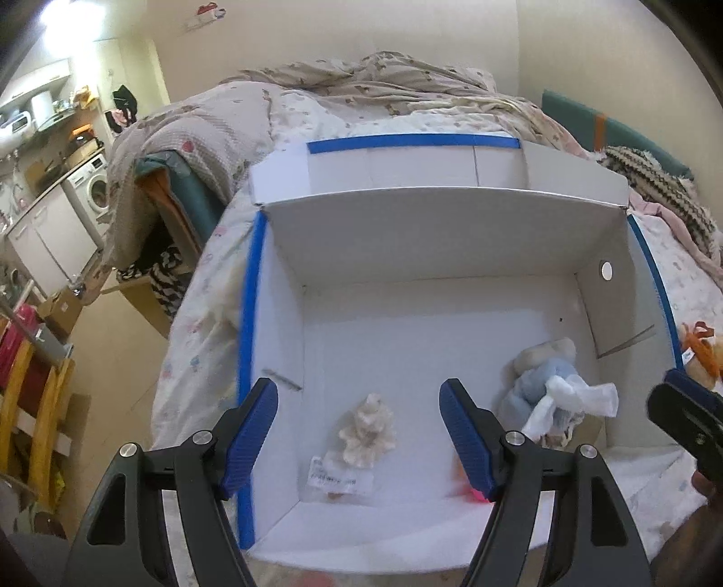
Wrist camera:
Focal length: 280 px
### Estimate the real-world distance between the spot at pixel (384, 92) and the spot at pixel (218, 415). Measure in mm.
1338

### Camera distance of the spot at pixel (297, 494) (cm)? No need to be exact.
20

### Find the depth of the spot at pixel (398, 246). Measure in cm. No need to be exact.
23

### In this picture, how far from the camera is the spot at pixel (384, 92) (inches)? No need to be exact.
39

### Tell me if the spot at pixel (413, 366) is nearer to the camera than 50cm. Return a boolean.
true

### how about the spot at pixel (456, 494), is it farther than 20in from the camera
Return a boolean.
false

